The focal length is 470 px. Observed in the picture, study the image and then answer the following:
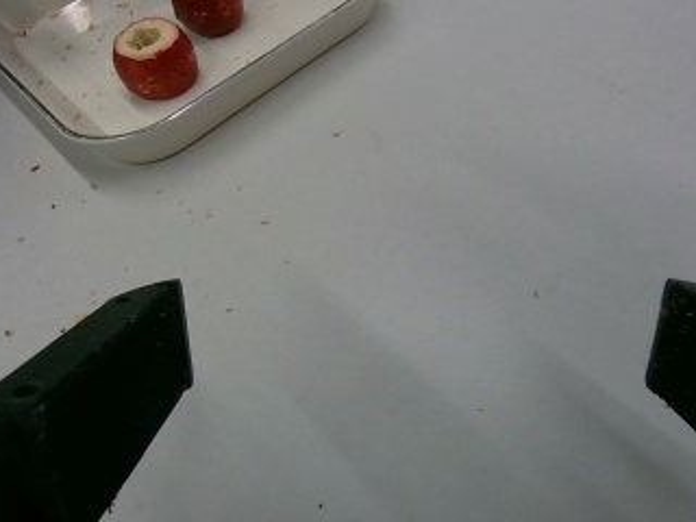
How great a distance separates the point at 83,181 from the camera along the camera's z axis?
178mm

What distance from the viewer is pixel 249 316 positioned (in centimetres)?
13.9

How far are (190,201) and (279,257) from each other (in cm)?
4.2

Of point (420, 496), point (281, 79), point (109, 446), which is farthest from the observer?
point (281, 79)

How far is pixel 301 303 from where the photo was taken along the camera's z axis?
13.8 centimetres

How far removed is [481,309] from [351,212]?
5.3cm

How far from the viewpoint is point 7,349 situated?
0.144m

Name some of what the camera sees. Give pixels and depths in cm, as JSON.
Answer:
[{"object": "white square tray", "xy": [272, 59], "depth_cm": 17.6}]

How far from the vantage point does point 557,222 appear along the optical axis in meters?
0.140

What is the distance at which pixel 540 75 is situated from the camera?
177 millimetres

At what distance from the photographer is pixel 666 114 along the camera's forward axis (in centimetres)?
15.8

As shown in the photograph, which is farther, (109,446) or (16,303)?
(16,303)

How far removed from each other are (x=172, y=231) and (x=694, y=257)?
0.159m

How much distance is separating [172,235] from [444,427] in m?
0.105

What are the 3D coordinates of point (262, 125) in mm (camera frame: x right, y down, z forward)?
(-33, -52, 182)

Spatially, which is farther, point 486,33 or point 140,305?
point 486,33

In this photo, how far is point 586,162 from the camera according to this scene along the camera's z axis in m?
0.151

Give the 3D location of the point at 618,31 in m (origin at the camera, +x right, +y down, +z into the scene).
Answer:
(0.110, -0.093, 0.185)
